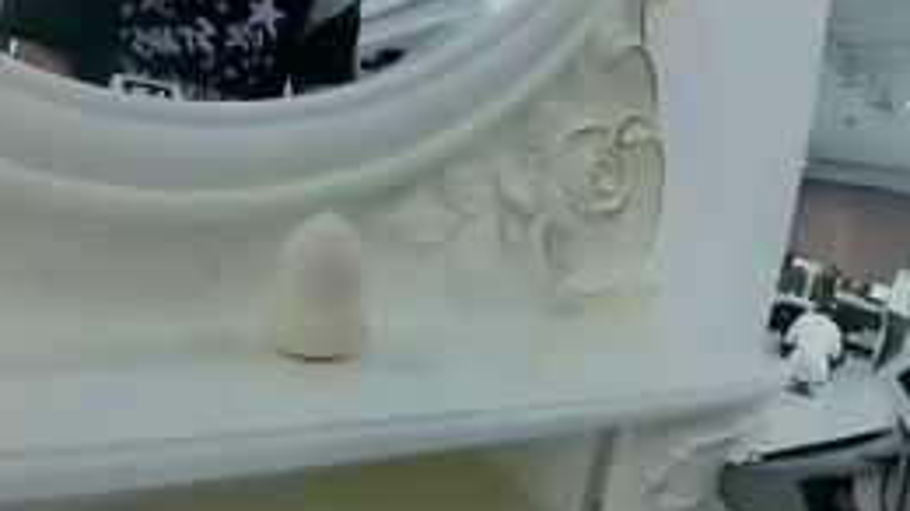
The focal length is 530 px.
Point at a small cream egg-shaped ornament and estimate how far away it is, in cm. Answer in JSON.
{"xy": [320, 292], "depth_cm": 19.8}
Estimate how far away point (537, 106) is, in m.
0.30
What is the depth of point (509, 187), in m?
0.30
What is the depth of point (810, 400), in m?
3.54
